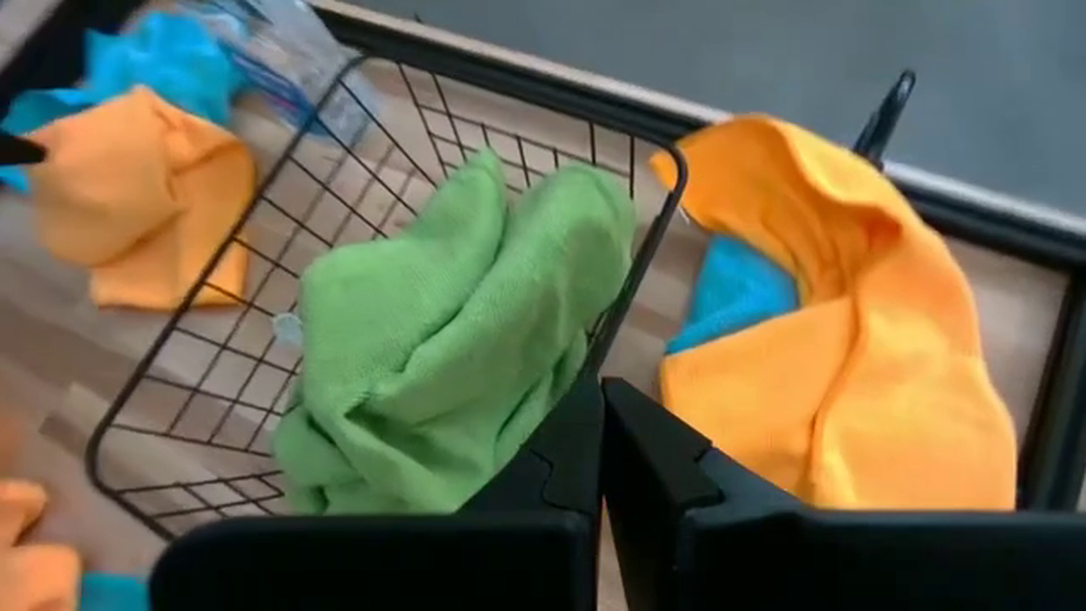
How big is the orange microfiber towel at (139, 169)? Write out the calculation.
True size ~ 15.2 cm
Edges: (74, 262), (181, 110)
Apparent size = sqrt((181 - 74)**2 + (262 - 110)**2) = 186 px
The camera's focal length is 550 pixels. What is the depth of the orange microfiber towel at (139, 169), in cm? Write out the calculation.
Distance = focal length * true size / apparent size = 550 * 15.2 / 186 = 44.9 cm
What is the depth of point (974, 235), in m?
0.354
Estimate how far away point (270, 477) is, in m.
0.390
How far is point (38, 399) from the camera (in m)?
0.441
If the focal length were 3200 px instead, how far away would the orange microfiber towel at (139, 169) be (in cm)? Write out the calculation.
Distance = focal length * true size / apparent size = 3200 * 15.2 / 186 = 261.5 cm
